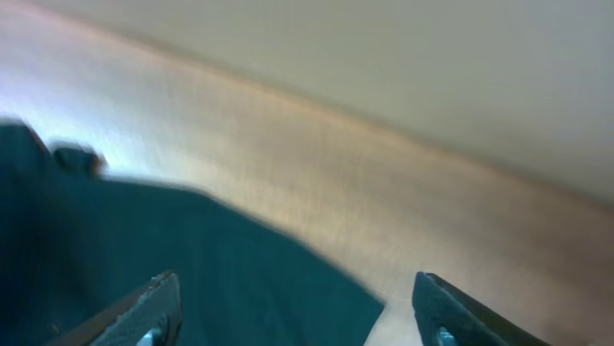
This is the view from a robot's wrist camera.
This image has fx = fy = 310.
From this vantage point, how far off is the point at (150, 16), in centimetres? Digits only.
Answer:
38.4
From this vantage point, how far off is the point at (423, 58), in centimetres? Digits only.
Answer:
31.8
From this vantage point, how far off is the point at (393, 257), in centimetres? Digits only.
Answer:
36.9
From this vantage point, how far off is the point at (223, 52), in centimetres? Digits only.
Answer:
40.4
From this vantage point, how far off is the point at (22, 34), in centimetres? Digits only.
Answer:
41.0
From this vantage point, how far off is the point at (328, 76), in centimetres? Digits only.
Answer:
38.5
